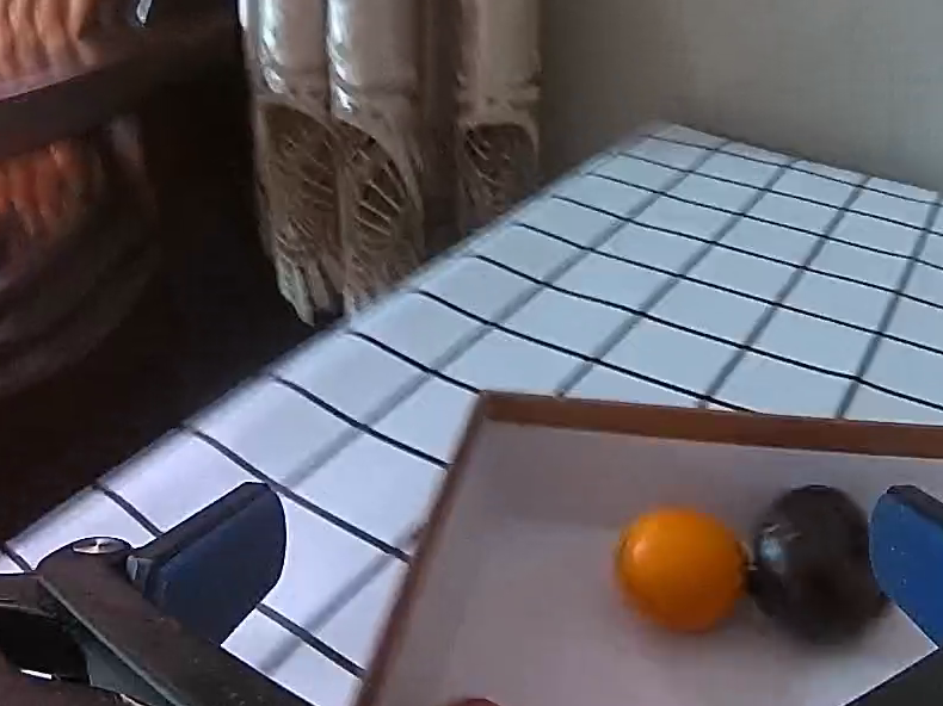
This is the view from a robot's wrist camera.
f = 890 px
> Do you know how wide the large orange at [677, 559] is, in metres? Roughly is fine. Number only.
0.03
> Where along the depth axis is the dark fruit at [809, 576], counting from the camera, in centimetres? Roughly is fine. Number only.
21
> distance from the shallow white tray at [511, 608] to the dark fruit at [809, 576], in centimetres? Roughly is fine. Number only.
8
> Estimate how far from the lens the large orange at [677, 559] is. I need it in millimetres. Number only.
213
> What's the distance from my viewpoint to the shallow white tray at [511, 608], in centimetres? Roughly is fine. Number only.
22
